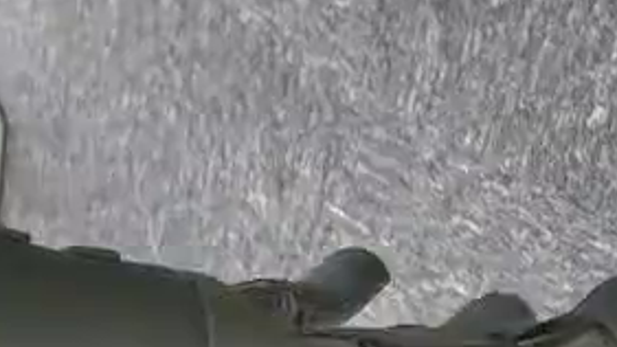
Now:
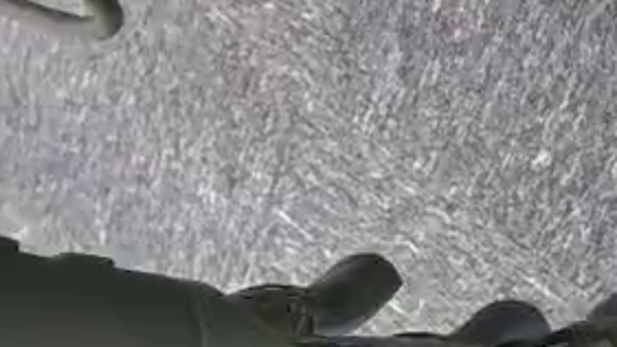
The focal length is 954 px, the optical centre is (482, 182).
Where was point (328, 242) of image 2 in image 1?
[384, 232]
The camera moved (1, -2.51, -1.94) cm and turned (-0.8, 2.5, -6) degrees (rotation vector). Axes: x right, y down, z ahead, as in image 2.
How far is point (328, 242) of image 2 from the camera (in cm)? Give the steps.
In image 1: (384, 232)
Lens distortion: small
Corrected for the turn = (384, 232) rotated by (0.8, -2.5, 6) degrees = (338, 206)
Shift in y = 206 - 242 = -36 px
Pixels from centre = 206 - 182 = 24 px
Depth = (focal length · move down - pixels from centre · move ahead) / shift = (954 · (-2.51) - 24 · (-1.94)) / (-36) = (-2394.54 - (-46.56)) / (-36) = -2347.98 / (-36) = 65.2 cm
